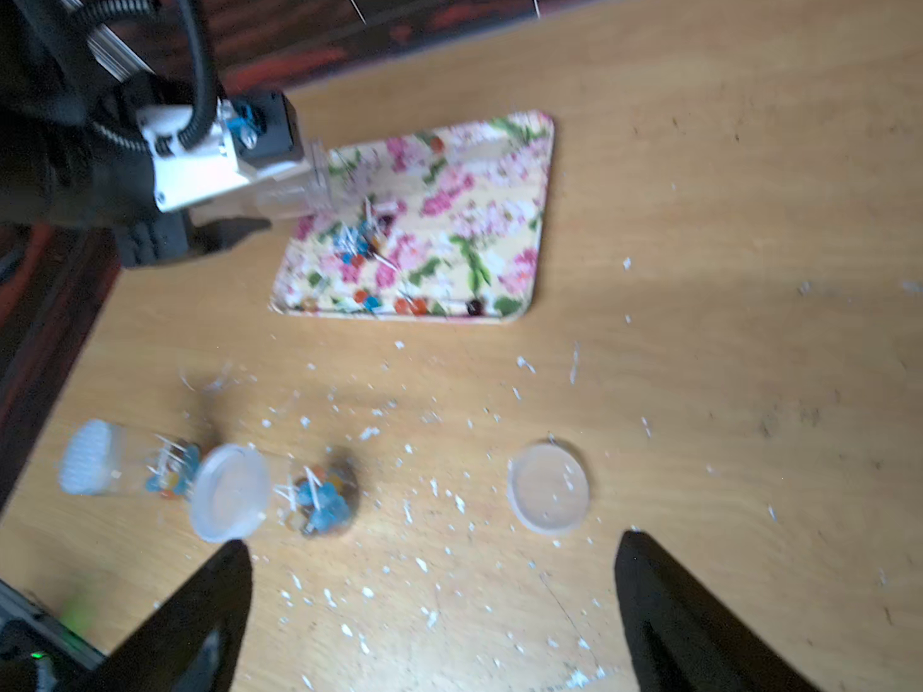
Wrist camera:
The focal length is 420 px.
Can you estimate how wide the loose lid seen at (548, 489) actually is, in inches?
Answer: 2.2 in.
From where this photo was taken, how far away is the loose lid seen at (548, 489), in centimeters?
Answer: 29.7 cm.
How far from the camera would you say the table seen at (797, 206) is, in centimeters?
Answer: 30.1 cm.
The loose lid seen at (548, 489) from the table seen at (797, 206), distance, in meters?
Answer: 0.258 m.
